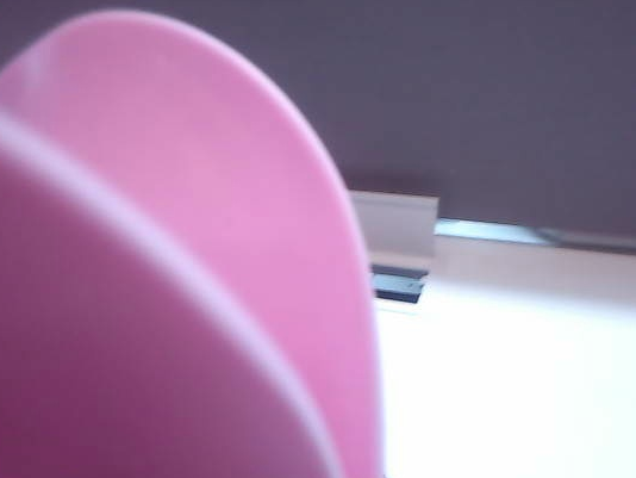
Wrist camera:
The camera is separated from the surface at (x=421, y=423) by 29.9 cm.
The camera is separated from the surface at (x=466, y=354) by 35.8 cm.
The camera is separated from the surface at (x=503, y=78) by 44.9 cm.
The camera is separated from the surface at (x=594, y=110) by 44.0 cm.
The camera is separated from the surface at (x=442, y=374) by 34.0 cm.
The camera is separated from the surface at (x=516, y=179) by 48.5 cm.
